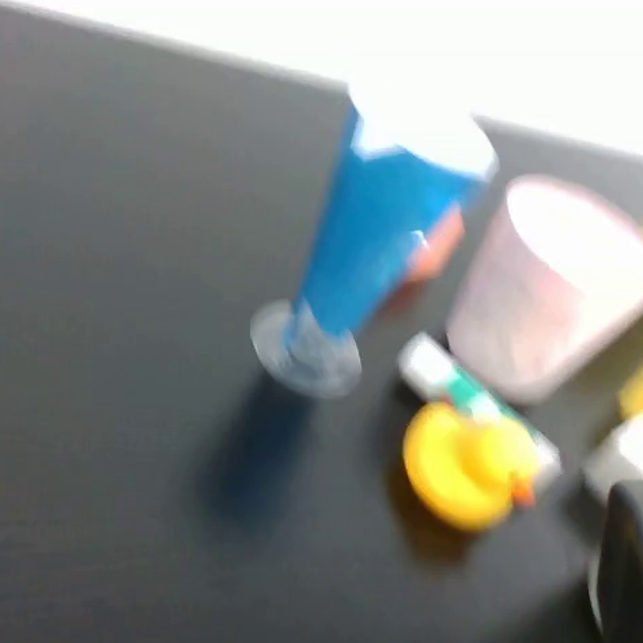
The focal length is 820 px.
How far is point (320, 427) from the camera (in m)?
0.334
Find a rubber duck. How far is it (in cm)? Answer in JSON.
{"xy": [469, 468], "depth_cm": 31.7}
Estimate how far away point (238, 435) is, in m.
0.315
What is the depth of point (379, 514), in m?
0.313
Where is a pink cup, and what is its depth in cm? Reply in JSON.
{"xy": [533, 316], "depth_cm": 36.0}
